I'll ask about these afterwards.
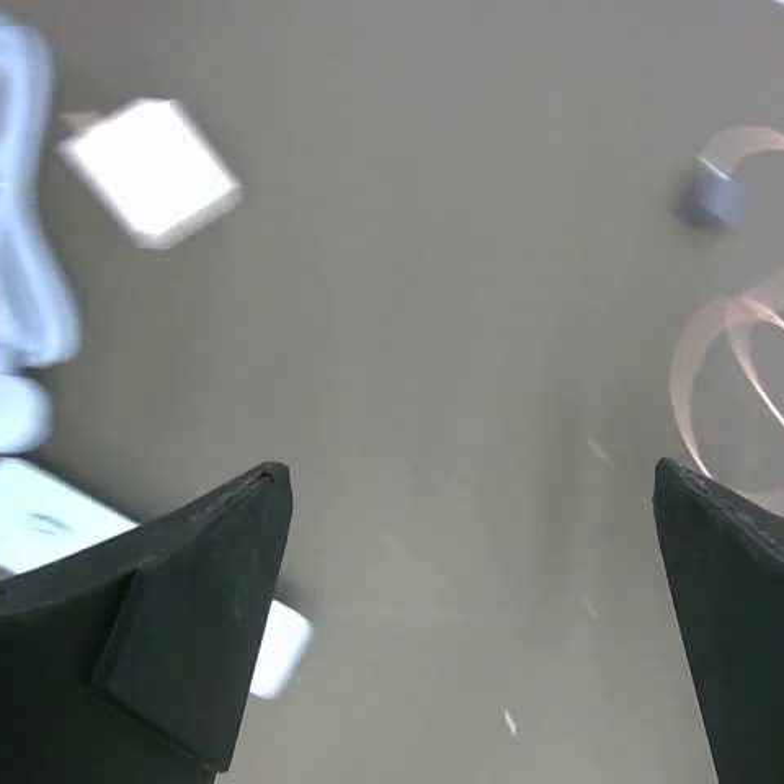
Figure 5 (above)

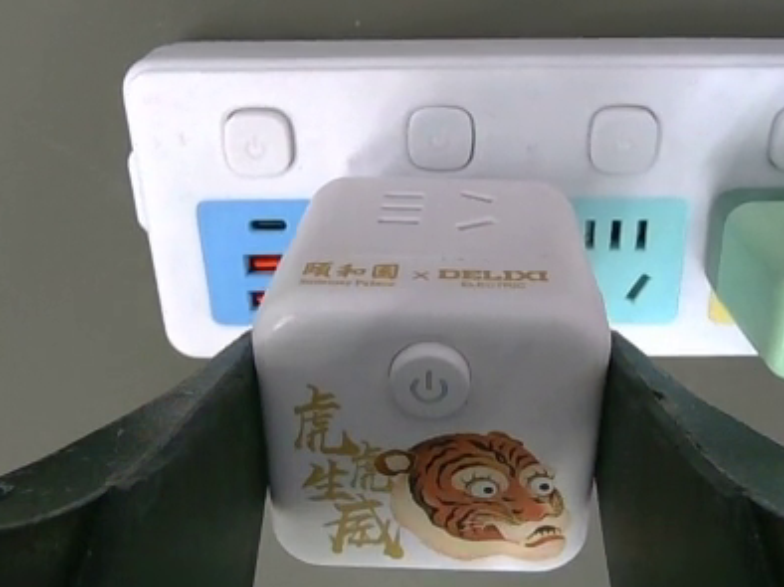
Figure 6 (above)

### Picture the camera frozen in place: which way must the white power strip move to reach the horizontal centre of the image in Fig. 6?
left

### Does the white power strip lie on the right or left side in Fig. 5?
left

